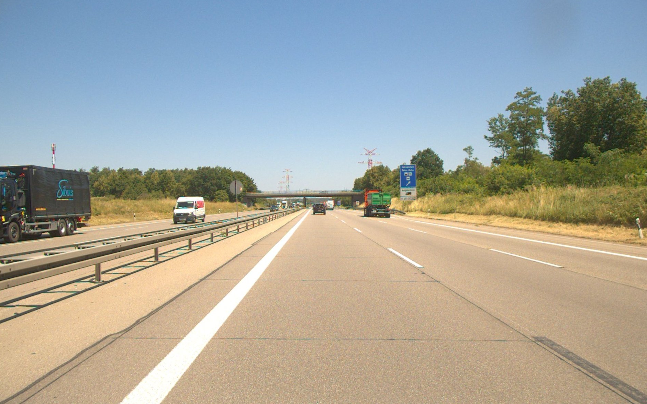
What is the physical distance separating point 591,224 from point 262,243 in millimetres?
19606

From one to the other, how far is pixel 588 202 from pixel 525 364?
1288 inches

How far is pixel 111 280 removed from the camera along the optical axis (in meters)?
11.3

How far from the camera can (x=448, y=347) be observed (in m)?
5.97

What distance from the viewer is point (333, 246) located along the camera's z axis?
791 inches

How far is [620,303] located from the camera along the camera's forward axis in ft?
28.9

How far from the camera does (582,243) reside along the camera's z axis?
24221mm

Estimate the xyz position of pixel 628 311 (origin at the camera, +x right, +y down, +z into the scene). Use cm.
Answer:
(447, 153, 809)

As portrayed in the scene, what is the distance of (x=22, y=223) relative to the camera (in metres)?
30.0

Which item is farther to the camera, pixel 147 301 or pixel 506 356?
pixel 147 301

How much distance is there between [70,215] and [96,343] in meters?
32.5

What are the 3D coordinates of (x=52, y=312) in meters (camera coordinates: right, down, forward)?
(-3.87, 1.51, 7.96)

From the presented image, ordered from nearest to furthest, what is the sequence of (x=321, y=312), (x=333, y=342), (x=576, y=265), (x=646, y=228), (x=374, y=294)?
1. (x=333, y=342)
2. (x=321, y=312)
3. (x=374, y=294)
4. (x=576, y=265)
5. (x=646, y=228)

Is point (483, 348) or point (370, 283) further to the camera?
point (370, 283)

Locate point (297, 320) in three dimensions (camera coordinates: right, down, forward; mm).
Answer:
(-350, 1493, 7315)

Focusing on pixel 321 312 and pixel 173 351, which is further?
pixel 321 312

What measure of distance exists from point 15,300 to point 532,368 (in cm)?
781

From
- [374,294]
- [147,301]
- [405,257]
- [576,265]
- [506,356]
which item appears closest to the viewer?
[506,356]

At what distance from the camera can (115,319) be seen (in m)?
7.42

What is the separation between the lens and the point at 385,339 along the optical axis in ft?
20.6

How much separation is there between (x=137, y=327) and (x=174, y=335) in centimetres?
73

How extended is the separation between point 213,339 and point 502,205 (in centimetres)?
4607

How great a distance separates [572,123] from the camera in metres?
79.0
